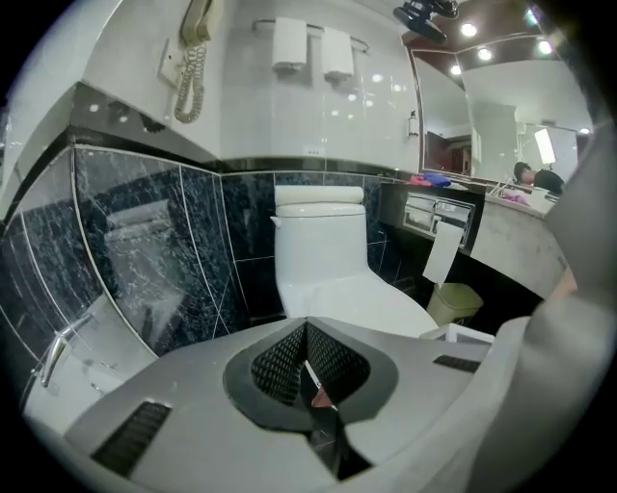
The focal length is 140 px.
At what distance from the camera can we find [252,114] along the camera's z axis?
45.7 cm

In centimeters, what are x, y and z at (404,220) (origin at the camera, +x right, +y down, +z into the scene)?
(48.6, -11.8, 63.9)

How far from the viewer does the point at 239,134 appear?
479 mm

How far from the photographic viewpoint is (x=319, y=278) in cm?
56.1

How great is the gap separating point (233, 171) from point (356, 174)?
578 mm

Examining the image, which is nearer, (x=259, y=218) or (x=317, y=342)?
(x=317, y=342)

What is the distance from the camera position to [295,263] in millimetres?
545

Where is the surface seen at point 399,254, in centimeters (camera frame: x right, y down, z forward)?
(71.6, 7.7, 100.8)

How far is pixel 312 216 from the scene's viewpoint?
49.2 centimetres

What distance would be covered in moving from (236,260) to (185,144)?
21.47 inches

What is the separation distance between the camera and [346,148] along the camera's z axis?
62.0cm

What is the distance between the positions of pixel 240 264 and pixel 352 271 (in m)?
0.532

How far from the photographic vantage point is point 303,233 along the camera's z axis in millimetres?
511

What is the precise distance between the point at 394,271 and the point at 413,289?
0.901 feet

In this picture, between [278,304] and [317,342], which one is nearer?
[317,342]

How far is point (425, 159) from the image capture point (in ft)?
2.399

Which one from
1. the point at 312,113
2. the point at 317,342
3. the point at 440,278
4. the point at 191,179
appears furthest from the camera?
the point at 312,113

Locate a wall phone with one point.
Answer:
(196, 48)
